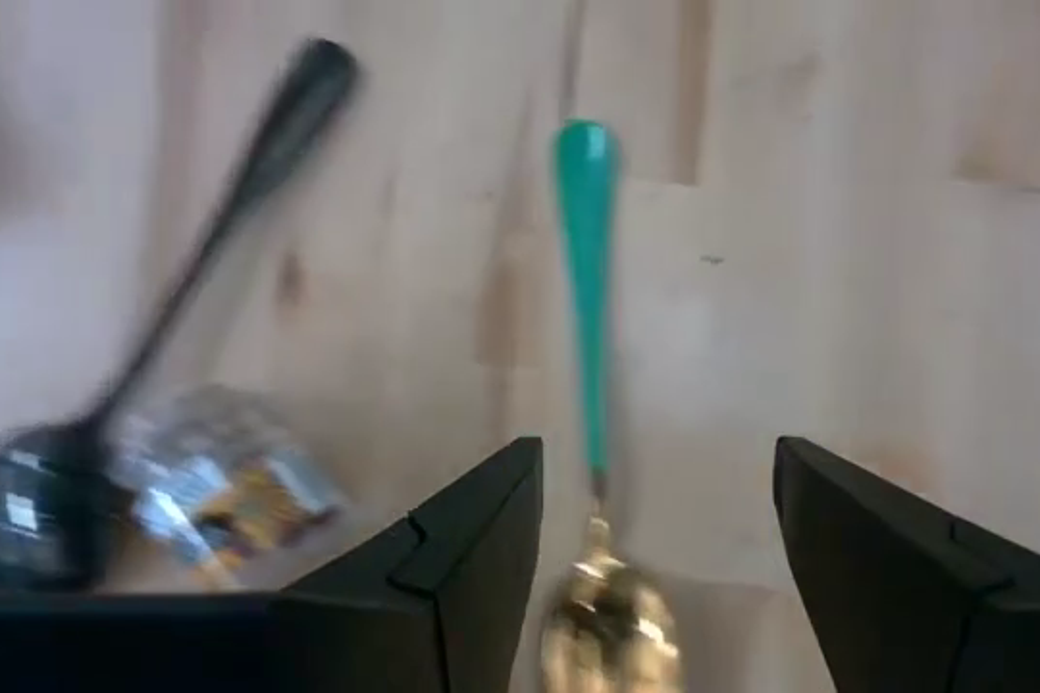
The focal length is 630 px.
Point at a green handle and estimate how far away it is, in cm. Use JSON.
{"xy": [588, 147], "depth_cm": 20.1}
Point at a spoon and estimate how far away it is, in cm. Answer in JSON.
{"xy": [52, 497], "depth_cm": 17.7}
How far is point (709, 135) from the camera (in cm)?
20.6
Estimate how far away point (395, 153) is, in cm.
20.0
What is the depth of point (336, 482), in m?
0.194
